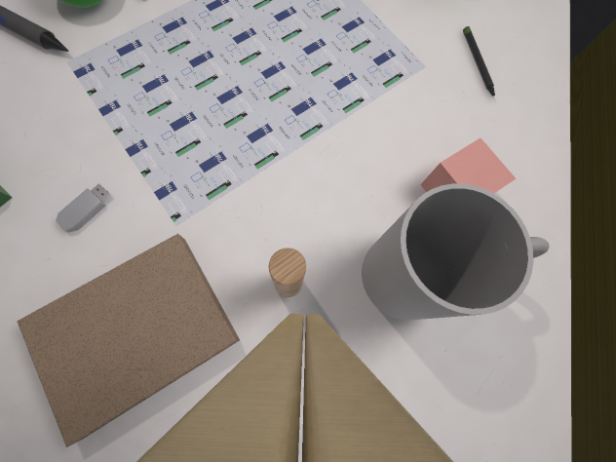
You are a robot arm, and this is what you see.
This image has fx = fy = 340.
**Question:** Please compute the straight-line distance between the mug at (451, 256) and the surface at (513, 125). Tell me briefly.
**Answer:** About 16.8 centimeters apart.

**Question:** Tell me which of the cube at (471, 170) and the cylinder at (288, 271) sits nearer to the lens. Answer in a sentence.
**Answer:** The nearer one is the cylinder.

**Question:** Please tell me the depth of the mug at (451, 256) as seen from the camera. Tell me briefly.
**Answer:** Maybe 27.8 centimeters.

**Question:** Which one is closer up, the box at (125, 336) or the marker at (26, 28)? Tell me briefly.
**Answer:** The box, by the look of it.

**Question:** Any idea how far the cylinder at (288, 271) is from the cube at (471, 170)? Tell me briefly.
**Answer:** Approximately 17.6 centimeters.

